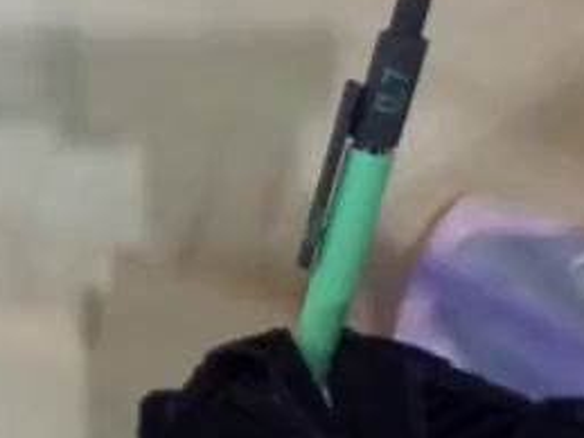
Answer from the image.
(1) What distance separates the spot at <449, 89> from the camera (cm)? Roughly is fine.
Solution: Somewhere near 34 cm.
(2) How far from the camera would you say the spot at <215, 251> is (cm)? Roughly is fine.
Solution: Maybe 33 cm.
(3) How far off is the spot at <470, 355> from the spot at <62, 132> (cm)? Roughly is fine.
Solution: Roughly 17 cm.
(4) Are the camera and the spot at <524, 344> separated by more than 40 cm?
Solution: no
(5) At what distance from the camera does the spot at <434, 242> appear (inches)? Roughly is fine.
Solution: About 13 in from the camera.
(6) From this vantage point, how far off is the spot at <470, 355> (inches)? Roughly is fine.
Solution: That's 12 in.
